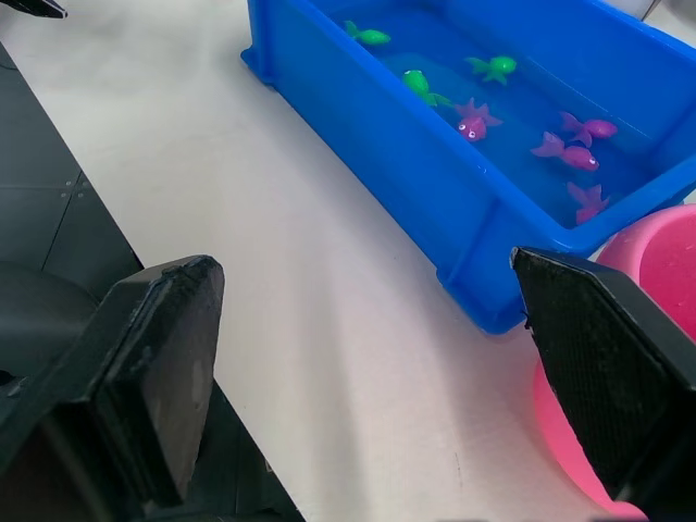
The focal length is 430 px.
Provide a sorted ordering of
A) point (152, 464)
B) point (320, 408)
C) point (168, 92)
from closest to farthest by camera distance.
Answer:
point (152, 464), point (320, 408), point (168, 92)

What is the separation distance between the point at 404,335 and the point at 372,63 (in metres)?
0.15

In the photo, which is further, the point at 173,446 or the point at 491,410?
the point at 491,410

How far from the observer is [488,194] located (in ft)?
0.62

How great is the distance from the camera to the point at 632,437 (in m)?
0.06

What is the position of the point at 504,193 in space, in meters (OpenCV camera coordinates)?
(0.066, -0.028, 0.179)

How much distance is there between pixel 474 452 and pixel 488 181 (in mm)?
130

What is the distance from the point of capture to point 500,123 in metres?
0.31

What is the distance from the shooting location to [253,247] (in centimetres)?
26.7

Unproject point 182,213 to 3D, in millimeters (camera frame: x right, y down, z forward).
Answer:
(-107, -29, 273)

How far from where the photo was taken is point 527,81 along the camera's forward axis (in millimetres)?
340

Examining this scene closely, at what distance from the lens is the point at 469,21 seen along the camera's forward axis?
1.190 ft

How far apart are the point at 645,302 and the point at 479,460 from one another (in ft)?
0.55

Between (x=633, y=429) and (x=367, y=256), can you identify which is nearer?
(x=633, y=429)

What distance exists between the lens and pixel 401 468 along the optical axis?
201mm

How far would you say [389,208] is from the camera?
0.893 feet

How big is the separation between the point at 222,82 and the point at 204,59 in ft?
0.12

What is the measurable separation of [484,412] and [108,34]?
43.4 centimetres

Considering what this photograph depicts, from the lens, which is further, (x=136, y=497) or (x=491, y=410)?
(x=491, y=410)

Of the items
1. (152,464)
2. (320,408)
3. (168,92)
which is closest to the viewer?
(152,464)

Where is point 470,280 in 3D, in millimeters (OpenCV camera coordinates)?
(66, 12, 230)

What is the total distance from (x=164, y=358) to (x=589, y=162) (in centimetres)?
30.5

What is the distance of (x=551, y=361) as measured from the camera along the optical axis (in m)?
0.08
